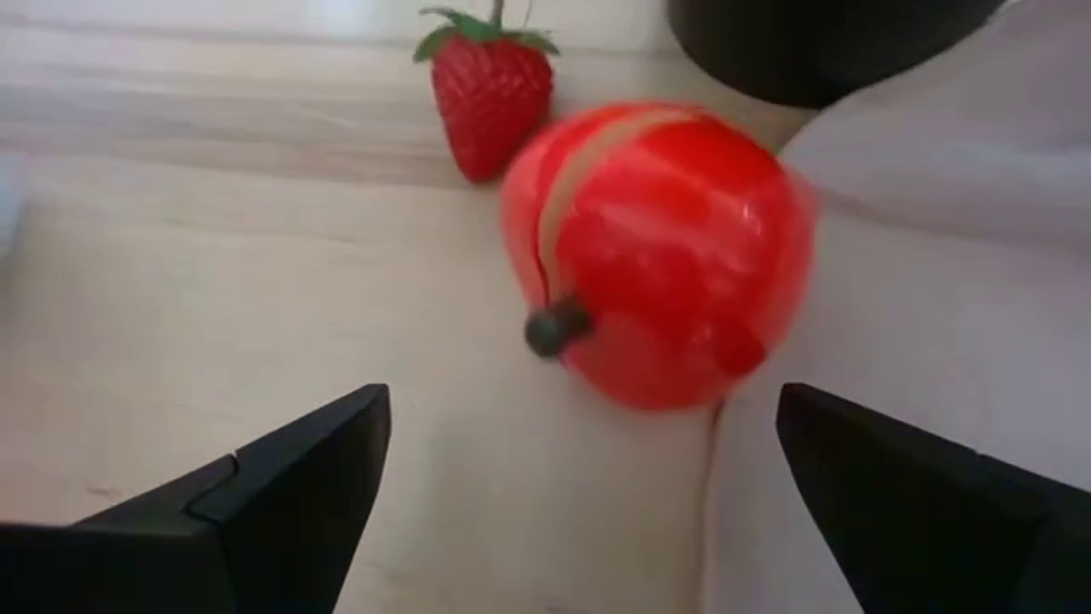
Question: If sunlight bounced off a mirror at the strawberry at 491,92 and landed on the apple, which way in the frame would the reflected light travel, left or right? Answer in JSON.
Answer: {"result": "right"}

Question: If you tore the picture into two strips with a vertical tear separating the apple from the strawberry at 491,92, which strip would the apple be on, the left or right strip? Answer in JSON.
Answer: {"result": "right"}

